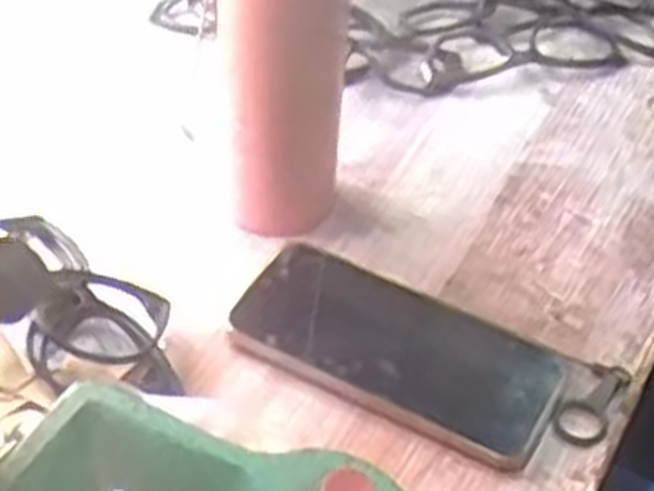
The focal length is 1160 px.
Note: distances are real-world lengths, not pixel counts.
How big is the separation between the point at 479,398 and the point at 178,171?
8.51 inches

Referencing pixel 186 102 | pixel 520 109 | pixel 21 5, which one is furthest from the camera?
pixel 21 5

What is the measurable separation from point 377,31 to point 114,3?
18.9 cm

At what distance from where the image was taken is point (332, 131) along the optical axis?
61.8 centimetres

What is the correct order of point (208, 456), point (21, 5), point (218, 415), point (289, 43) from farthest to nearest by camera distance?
point (21, 5)
point (289, 43)
point (218, 415)
point (208, 456)

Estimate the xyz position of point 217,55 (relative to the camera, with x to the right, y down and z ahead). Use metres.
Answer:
(-0.058, -0.101, 0.614)

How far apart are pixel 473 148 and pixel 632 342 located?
0.17m

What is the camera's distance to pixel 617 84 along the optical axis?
2.516 ft

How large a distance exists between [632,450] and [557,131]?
1.782 ft

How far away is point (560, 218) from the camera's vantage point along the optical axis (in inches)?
26.27

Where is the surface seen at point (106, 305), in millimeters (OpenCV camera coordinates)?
(-108, 30, 562)

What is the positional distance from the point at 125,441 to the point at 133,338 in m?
0.12

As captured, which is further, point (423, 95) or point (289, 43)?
point (423, 95)

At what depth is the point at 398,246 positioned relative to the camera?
647mm

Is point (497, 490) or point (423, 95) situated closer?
point (497, 490)

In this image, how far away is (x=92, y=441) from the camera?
17.44 inches

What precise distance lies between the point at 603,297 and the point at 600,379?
0.190 ft

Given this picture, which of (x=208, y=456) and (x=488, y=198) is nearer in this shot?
(x=208, y=456)

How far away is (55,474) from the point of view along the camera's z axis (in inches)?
16.97

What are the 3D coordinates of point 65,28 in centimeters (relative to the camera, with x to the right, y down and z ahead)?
(-18.4, -15.3, 81.1)

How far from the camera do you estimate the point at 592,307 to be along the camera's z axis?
24.07 inches

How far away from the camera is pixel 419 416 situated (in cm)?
54.1

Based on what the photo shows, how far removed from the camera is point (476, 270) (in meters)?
0.63
